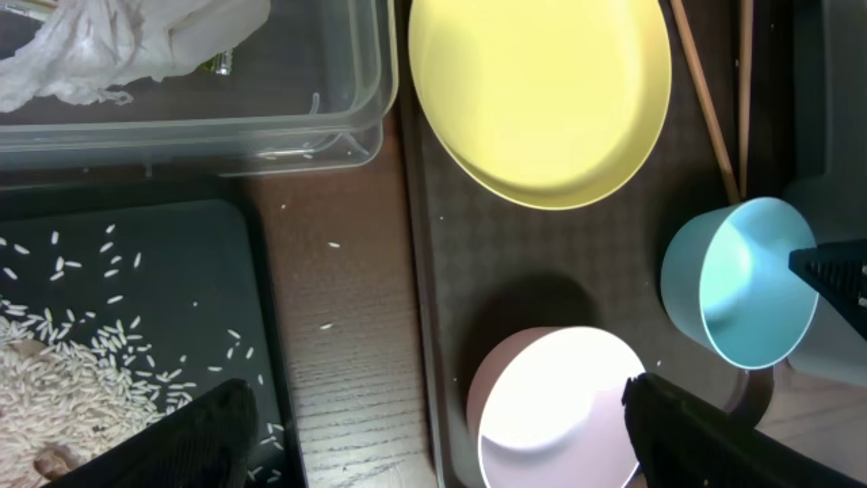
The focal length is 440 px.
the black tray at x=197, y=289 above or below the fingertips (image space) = above
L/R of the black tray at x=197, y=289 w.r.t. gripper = left
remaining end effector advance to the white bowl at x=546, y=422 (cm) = 15
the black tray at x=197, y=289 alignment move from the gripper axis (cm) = left 13, then down 5
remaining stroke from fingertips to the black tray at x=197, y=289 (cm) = 12
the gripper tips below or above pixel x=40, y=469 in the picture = above
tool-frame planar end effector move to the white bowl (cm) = right 8, then down 17
